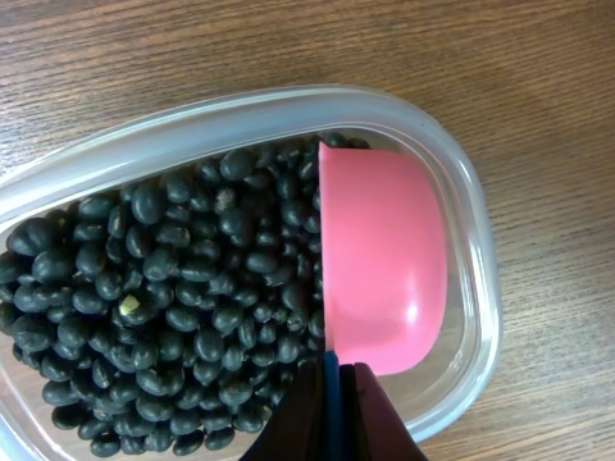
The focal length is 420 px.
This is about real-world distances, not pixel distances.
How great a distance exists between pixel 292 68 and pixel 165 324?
0.109m

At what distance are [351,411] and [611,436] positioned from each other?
0.254 metres

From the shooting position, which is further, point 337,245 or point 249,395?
point 249,395

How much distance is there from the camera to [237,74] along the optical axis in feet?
0.558

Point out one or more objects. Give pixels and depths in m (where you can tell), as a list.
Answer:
- black beans [150,307]: 0.130 m
- clear plastic tub [468,243]
- pink scoop [381,263]: 0.113 m

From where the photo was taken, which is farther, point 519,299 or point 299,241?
point 519,299

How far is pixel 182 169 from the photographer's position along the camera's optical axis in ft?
0.423

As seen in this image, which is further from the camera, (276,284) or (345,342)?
(276,284)

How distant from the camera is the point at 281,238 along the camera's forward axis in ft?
0.474

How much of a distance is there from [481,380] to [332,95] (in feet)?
0.337

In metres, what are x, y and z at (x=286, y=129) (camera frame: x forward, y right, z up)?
(0.107, -0.005, 0.026)

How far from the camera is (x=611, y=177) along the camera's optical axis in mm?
188

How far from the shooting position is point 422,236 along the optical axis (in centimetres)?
11.5

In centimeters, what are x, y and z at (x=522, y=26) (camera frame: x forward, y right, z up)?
(16.7, 9.0, 8.6)

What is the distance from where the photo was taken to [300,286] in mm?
149

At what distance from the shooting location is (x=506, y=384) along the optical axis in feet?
0.726

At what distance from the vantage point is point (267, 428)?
65 mm

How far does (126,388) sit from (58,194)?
6.4 cm
